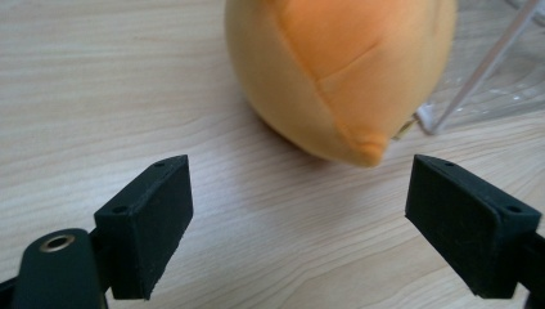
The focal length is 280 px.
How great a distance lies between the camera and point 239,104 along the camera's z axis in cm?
23.0

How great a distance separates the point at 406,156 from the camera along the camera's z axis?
0.232m

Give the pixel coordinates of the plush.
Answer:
(334, 71)

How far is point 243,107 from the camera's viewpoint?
23.0cm
